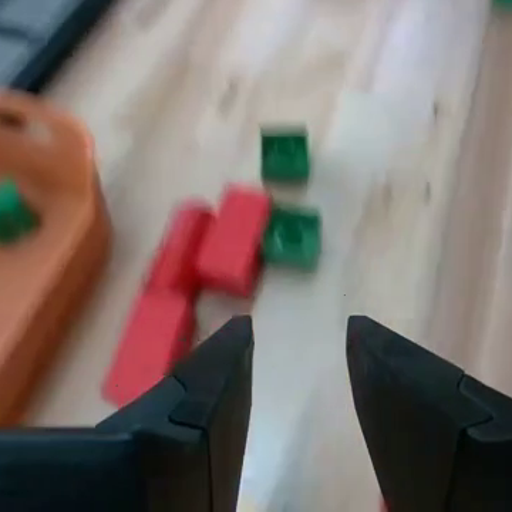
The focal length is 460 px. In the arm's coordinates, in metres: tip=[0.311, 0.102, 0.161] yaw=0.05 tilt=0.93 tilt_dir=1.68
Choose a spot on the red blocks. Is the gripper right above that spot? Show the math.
Red blocks: pixel (225, 243)
Where the gripper would land: (302, 460)
Error right in the picture ≈ -0.039 m
Error up in the picture ≈ 0.109 m
Picture right, in the arm's axes = (cos(yaw), sin(yaw)) = (cos(0.05), sin(0.05)) = (0.999, 0.050)
Picture up, in the arm's axes = (-sin(yaw), cos(yaw)) = (-0.050, 0.999)
Move = error right × picture right + error up × picture up = -0.039 × (0.999, 0.050) + 0.109 × (-0.050, 0.999) = (-0.044, 0.107) m
New position = tip + move = (0.311, 0.102) + (-0.044, 0.107) = (0.267, 0.209) m
Length of the move = √((-0.044)² + 0.107²) = 0.116 m
Lined up (within 0.02 m)? 0.116 ≥ 0.02, so no
